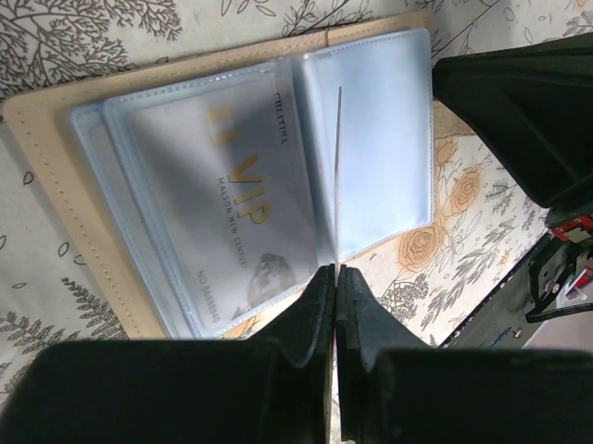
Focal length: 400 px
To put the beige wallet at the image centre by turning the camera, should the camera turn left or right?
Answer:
Left
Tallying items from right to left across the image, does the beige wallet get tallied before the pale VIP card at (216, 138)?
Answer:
No
